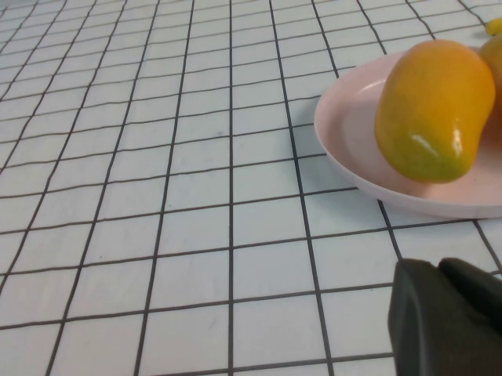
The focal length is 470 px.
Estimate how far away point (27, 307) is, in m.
0.282
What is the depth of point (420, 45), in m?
0.310
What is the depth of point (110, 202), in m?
0.341
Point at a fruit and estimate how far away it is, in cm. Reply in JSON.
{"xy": [435, 110], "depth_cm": 26.2}
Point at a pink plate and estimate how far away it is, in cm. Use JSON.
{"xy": [353, 150], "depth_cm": 33.1}
